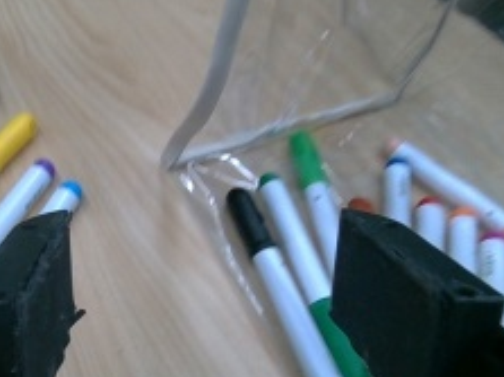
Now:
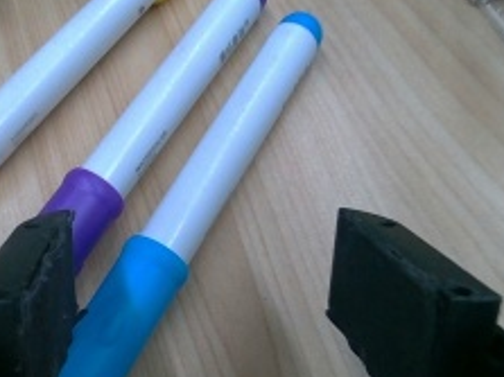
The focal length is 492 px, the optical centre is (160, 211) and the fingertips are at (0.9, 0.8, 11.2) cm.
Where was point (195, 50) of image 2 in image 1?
[14, 202]
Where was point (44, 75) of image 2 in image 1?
out of view
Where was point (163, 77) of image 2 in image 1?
out of view
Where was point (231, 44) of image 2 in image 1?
[32, 199]
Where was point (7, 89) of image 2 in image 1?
out of view
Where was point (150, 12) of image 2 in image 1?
out of view
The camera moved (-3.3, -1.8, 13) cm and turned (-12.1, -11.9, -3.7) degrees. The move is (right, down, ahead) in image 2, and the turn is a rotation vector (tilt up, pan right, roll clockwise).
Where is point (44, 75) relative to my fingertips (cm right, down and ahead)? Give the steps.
Match in image 1: out of view, so can't triangulate
Depth ≈ 14.1 cm
Right of the camera = (x - centre x) · depth / focal length = (44 - 160) · 14.1 / 492 = -3.3 cm
Down from the camera = (y - centre y) · depth / focal length = (75 - 211) · 14.1 / 492 = -3.9 cm
Offset = (right, down, depth) - fingertips = (-3.3, -3.9, 14.1) - (0.9, 0.8, 11.2) = (-4.2, -4.7, 2.9) cm
Would closing now pinch that exact spot? no
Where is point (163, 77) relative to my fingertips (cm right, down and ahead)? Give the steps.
Match in image 1: out of view, so can't triangulate
Depth ≈ 14.0 cm
Right of the camera = (x - centre x) · depth / focal length = (163 - 160) · 14.0 / 492 = 0.1 cm
Down from the camera = (y - centre y) · depth / focal length = (77 - 211) · 14.0 / 492 = -3.8 cm
Offset = (right, down, depth) - fingertips = (0.1, -3.8, 14.0) - (0.9, 0.8, 11.2) = (-0.8, -4.6, 2.8) cm
Would closing now pinch that exact spot? no
